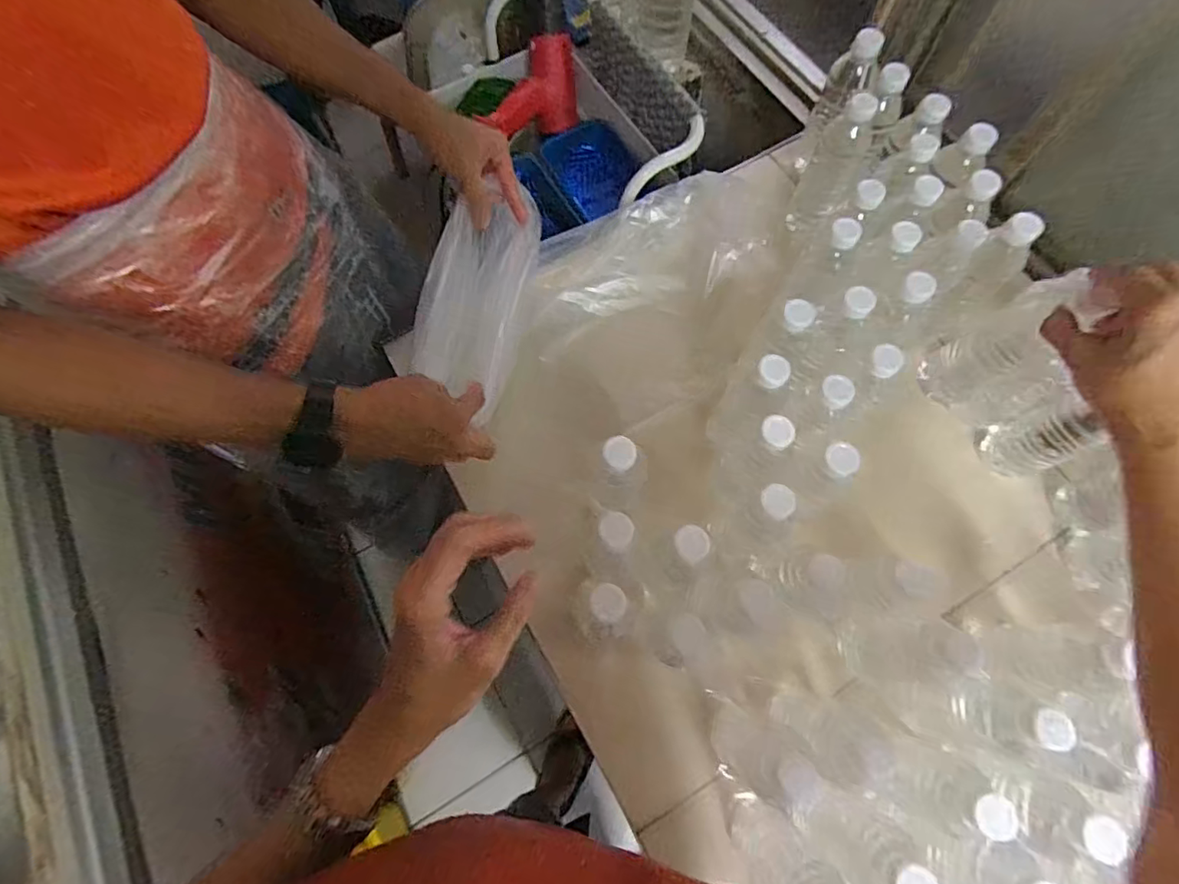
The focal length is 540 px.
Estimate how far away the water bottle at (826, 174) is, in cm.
62.8
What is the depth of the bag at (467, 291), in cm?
58.9
